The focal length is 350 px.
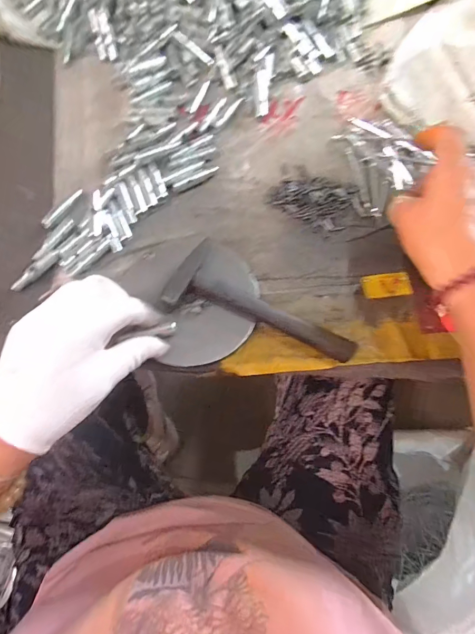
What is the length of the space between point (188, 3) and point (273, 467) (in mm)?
567

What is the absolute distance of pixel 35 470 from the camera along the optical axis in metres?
0.381

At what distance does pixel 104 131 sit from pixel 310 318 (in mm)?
315

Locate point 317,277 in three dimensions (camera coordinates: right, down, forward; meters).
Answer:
(0.079, -0.039, 0.352)

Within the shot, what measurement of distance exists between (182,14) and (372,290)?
1.271ft

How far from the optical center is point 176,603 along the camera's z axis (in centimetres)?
24.1

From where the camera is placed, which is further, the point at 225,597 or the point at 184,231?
the point at 184,231

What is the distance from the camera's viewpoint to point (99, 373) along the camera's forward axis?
24.4 centimetres

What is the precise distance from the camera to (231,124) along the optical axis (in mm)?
413

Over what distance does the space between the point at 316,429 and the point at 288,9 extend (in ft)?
1.619

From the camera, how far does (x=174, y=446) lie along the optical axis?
31.40 inches

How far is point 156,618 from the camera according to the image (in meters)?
0.225

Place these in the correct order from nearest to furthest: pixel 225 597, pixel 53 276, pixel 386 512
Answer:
1. pixel 225 597
2. pixel 53 276
3. pixel 386 512

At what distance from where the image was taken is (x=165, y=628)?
0.216 meters

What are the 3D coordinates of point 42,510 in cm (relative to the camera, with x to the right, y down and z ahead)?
(-22.6, 22.5, 37.9)

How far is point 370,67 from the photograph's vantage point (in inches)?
18.21

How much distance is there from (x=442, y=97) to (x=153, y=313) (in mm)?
445

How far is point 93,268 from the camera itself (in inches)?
13.00

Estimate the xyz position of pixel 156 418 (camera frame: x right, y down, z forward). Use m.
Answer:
(-0.177, 0.223, 0.739)

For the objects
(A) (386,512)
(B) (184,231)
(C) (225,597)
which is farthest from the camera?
(A) (386,512)

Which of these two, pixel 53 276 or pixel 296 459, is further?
pixel 296 459

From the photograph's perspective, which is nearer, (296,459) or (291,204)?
(291,204)

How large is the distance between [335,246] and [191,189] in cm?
16.4
